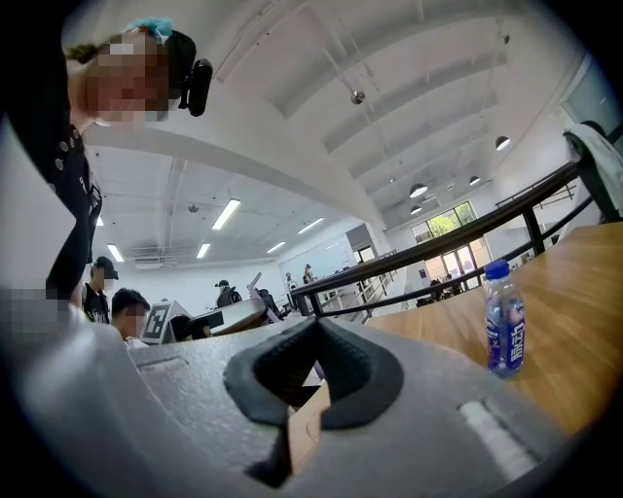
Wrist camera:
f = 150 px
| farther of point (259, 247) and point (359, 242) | Point (259, 247). |
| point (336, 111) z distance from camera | 2.29 m. |
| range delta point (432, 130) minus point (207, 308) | -1.84 m. |
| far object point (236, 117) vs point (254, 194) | Point (254, 194). |
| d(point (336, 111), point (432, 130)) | 3.00 m. |
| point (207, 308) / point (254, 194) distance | 4.61 m. |
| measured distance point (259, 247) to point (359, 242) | 4.52 m. |
